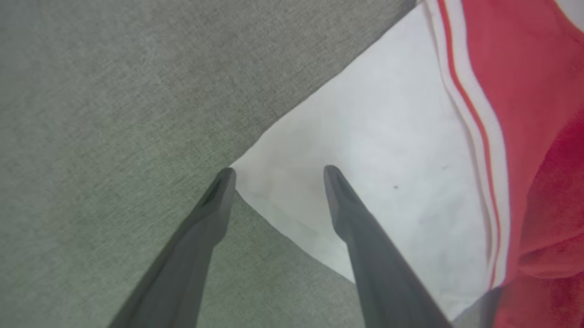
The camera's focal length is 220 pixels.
nearer item, the spot at pixel [532, 218] vs the spot at pixel [57, 93]:
spot at pixel [57, 93]
the spot at pixel [129, 222] camera distance (mm):
107
depth order the spot at pixel [371, 240] vs the spot at pixel [510, 130] - farther:
spot at pixel [510, 130]
camera-to-spot at pixel [45, 191] distance (mm):
104
the spot at pixel [371, 240] to the spot at pixel [129, 222] dist (mm):
111
